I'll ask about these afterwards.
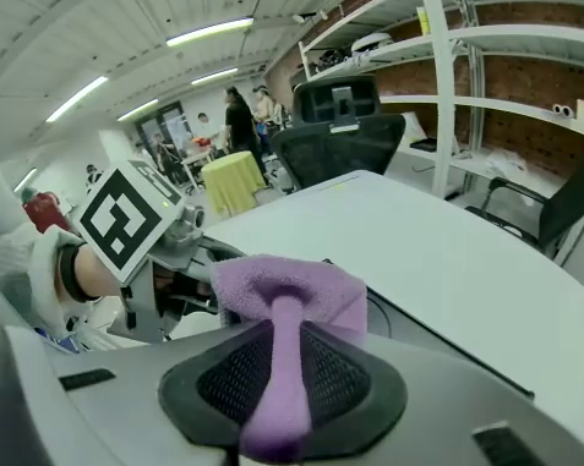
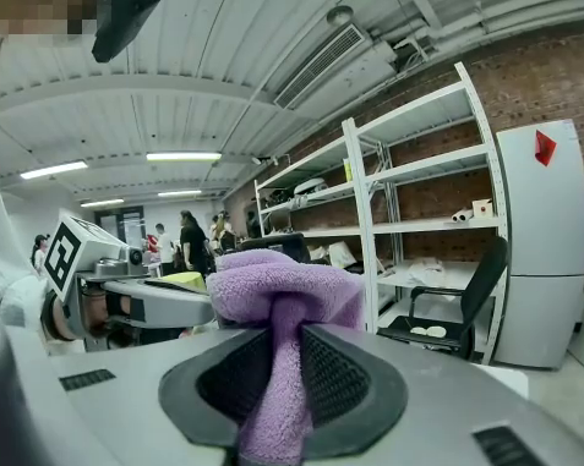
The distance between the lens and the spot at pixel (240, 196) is 5.3m.
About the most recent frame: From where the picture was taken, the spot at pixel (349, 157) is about 1.5m away.
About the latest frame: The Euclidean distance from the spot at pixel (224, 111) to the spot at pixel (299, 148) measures 1.4m.
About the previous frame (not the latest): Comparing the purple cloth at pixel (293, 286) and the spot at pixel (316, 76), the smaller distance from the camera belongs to the purple cloth at pixel (293, 286).
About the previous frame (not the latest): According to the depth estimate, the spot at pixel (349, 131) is 0.6m from the camera.
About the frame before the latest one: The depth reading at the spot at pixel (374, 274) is 0.3m.
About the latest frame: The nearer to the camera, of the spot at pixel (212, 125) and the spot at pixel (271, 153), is the spot at pixel (212, 125).
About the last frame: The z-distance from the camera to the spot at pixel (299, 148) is 3.1m.
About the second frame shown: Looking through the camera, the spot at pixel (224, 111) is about 2.3m away.
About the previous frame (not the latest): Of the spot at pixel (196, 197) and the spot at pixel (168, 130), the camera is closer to the spot at pixel (196, 197).
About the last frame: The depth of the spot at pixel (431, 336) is 0.6m.
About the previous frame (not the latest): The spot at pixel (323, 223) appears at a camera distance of 0.4m.
